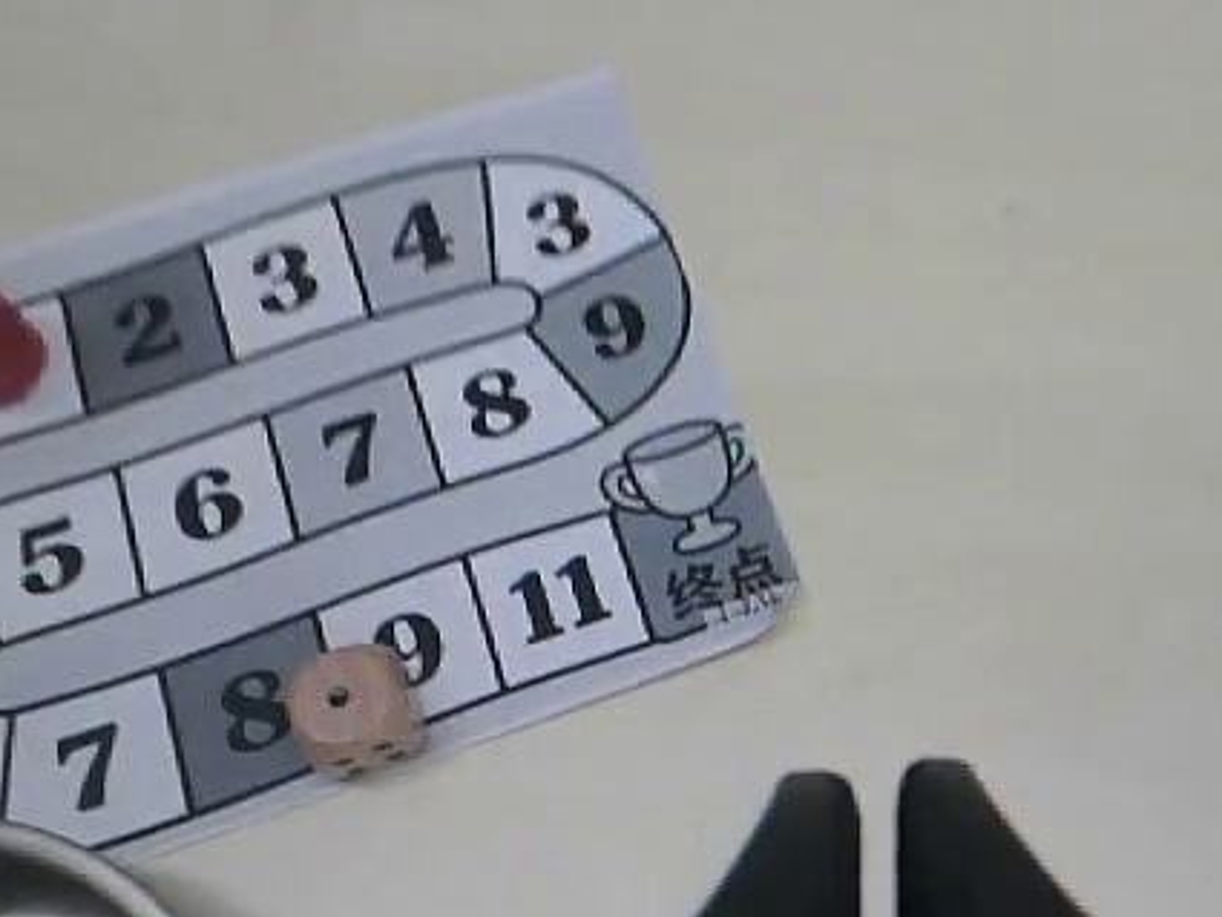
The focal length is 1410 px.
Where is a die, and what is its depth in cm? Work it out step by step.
Location: (352, 711)
Edges: (331, 654), (374, 770)
Span in the image = sqrt((374 - 331)^2 + (770 - 654)^2) = 124 px
Physical span: about 3.5 cm
Distance from the camera = focal length * physical span / span in the image = 1410 * 3.5 / 124 = 39.8 cm
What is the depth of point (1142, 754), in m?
0.418
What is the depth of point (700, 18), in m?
0.509
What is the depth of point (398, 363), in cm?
46.1
